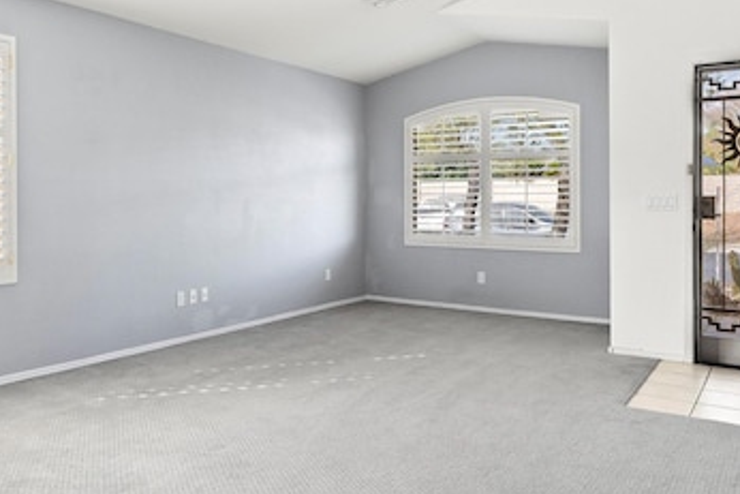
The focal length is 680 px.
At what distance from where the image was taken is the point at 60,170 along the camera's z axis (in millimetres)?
4606

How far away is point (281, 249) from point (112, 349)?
2179mm

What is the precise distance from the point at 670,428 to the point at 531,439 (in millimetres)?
797

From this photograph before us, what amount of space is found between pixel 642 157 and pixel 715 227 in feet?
2.33

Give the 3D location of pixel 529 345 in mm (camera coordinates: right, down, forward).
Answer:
(1293, 794, 5733)

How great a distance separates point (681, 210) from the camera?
5115 millimetres

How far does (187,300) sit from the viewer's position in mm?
5732

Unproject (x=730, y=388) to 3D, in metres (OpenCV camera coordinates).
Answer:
(2.28, 0.88, 4.55)

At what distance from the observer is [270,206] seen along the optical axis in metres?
6.66

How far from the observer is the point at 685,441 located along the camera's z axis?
11.6ft

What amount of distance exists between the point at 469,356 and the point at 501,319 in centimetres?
168

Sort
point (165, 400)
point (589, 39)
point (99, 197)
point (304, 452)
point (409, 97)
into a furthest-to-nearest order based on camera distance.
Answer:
point (409, 97) > point (589, 39) > point (99, 197) > point (165, 400) > point (304, 452)

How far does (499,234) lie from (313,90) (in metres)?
2.53

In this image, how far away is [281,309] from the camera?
271 inches

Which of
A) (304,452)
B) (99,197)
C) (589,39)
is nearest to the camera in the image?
(304,452)

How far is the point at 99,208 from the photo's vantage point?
490 centimetres

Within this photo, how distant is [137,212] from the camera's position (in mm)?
5212

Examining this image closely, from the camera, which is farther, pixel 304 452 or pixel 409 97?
pixel 409 97

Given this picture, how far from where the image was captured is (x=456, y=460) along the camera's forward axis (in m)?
3.22

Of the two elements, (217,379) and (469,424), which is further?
(217,379)

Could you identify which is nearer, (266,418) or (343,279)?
(266,418)

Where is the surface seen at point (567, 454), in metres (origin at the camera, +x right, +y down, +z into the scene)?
(0.92, 0.97, 3.32)

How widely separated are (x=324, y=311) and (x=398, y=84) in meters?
2.81
